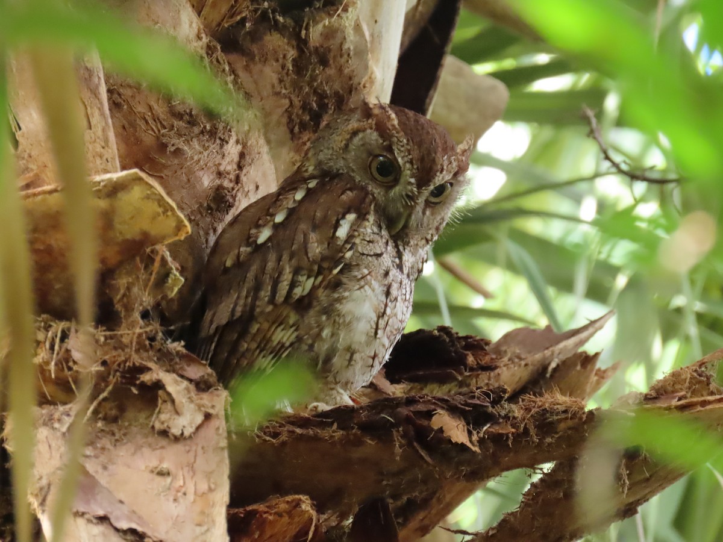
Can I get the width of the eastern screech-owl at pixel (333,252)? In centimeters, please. Roughly 9.9 cm.
